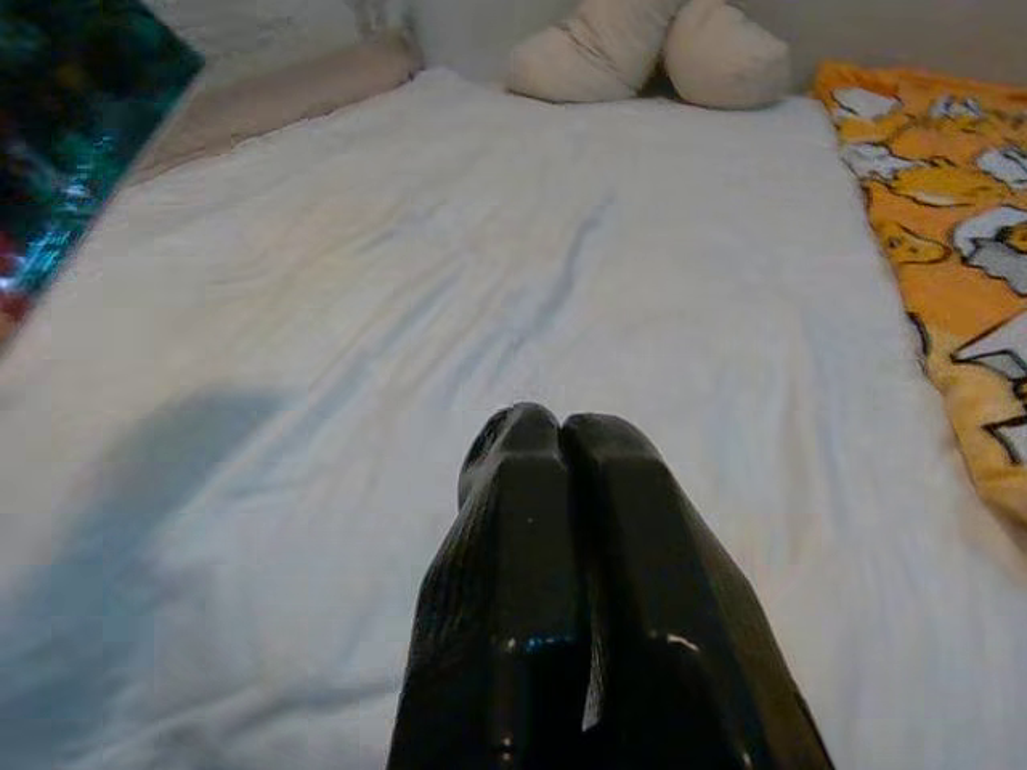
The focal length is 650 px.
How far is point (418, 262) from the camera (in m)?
0.557
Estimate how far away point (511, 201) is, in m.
0.687
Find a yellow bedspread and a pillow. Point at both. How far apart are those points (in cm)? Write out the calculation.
Yellow bedspread: at (933, 145), depth ≈ 85.2 cm
Pillow: at (726, 63), depth ≈ 102.1 cm
Difference across the image ≈ 29.1 cm
Depth difference = 102.1 - 85.2 = 16.9 cm
Straight-line distance = √(difference across the image² + depth difference²) = √(29.1² + 16.9²) = 33.7 cm
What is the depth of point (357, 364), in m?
0.428
